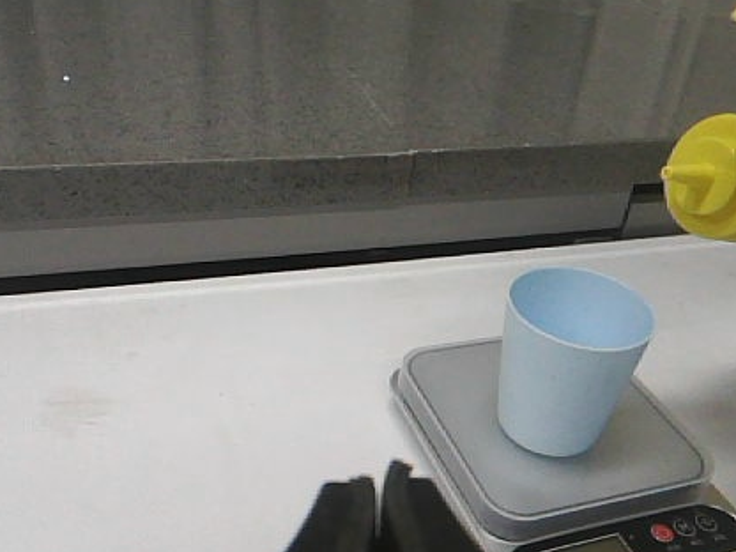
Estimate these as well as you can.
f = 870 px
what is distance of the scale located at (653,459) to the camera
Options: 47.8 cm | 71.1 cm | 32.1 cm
47.8 cm

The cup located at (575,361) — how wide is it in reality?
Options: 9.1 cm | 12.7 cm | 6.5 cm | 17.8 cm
6.5 cm

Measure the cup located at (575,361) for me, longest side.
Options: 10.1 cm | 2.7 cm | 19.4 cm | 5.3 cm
10.1 cm

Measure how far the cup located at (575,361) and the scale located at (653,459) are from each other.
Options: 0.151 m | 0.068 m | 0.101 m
0.101 m

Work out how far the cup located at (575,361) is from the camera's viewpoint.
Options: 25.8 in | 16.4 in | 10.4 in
16.4 in

